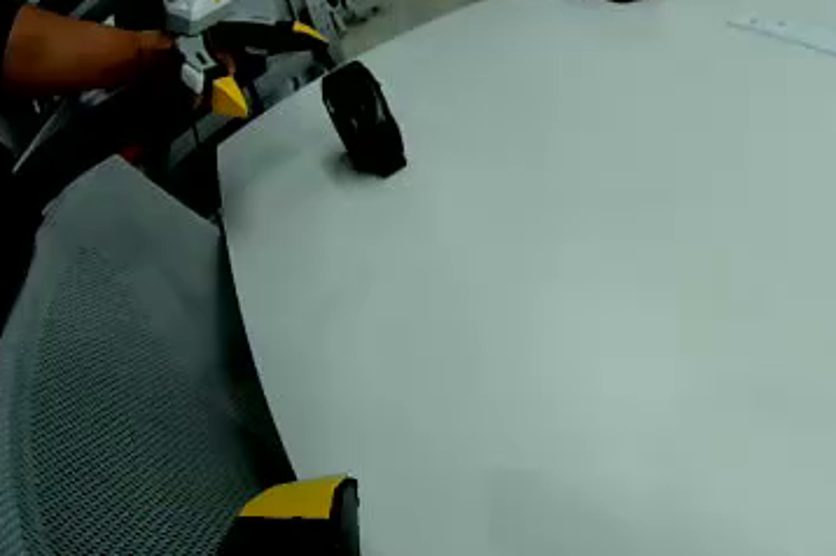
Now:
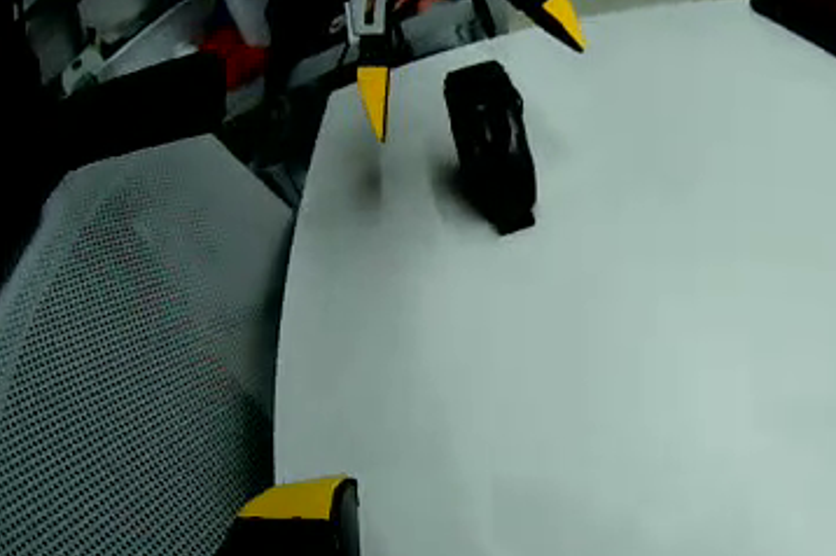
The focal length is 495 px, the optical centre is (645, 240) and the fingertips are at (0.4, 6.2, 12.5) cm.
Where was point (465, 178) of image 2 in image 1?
[351, 152]
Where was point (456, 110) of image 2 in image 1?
[336, 102]
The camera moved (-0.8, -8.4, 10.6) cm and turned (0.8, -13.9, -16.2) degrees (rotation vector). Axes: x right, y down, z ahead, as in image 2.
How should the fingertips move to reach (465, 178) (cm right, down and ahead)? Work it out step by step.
Match in image 1: (351, 152)
Lens distortion: too large to triangulate
Depth ≈ 31.6 cm
Right of the camera ≈ -12.1 cm
Down from the camera ≈ -4.1 cm
Offset = (right, down, depth) − fingertips = (-12.1, -4.1, 31.6) − (0.4, 6.2, 12.5) = (-12.5, -10.3, 19.1) cm
Would the fingertips close on that exact spot? no
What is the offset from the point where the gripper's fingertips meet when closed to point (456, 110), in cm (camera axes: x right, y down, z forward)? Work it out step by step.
Match in image 1: (336, 102)
Lens distortion: too large to triangulate
Depth ≈ 29.3 cm
Right of the camera ≈ -12.1 cm
Down from the camera ≈ -8.3 cm
Offset = (right, down, depth) − fingertips = (-12.1, -8.3, 29.3) − (0.4, 6.2, 12.5) = (-12.5, -14.5, 16.8) cm
Would the fingertips close on that exact spot? no
